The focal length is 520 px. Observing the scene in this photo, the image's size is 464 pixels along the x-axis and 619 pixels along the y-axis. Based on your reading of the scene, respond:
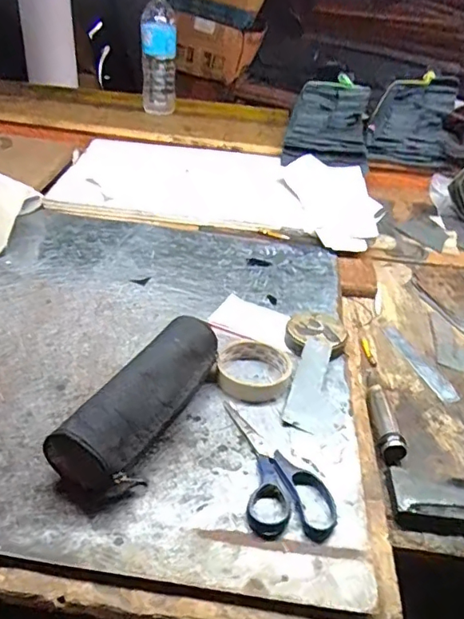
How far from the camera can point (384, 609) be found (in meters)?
0.378

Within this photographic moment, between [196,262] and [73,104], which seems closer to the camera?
[196,262]

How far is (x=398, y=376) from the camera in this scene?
0.673m

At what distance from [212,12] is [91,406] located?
2.482 meters

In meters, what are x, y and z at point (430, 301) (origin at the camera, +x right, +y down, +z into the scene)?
(0.309, -0.011, 0.825)

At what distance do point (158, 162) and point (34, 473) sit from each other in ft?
2.538

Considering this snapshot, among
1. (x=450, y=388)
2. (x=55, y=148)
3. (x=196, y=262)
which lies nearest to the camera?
(x=450, y=388)

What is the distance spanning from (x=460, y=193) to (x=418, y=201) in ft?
0.429

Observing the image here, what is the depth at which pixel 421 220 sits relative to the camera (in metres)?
1.081

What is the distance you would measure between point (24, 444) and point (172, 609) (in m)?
0.216

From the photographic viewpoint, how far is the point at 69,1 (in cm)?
248.0

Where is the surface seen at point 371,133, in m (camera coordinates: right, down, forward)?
(0.307, -0.385, 1.177)

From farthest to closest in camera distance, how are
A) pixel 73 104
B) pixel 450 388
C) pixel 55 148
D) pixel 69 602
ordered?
1. pixel 73 104
2. pixel 55 148
3. pixel 450 388
4. pixel 69 602

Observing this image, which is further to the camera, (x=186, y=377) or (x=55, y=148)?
(x=55, y=148)

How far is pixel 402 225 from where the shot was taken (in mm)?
1059

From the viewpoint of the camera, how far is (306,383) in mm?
588

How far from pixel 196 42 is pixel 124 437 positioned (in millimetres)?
2444

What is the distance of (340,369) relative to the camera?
2.044 feet

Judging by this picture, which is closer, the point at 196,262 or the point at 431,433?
the point at 431,433

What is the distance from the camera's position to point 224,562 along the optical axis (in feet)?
1.307

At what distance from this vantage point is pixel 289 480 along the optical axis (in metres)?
0.467

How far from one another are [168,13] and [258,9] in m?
1.670

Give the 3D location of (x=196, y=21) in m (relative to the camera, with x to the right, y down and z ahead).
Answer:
(-0.162, -1.311, 2.429)
